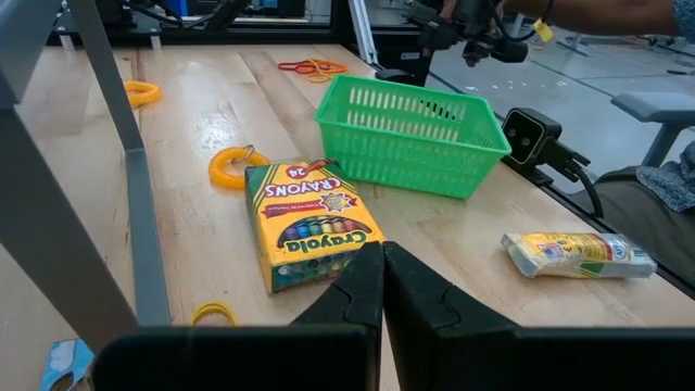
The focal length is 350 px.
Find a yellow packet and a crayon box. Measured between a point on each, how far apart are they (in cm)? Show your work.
Yellow packet: at (576, 252), depth ≈ 23.7 cm
Crayon box: at (310, 223), depth ≈ 22.0 cm
Offset across the image ≈ 18.0 cm
Depth offset = 23.7 − 22.0 = 1.7 cm
Distance = √(offset across the image² + depth offset²) = √(18.0² + 1.7²) = 18.1 cm
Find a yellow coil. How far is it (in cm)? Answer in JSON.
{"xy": [231, 166], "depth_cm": 30.1}
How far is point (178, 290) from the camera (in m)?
0.202
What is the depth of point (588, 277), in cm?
24.8
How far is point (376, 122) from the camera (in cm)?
36.7
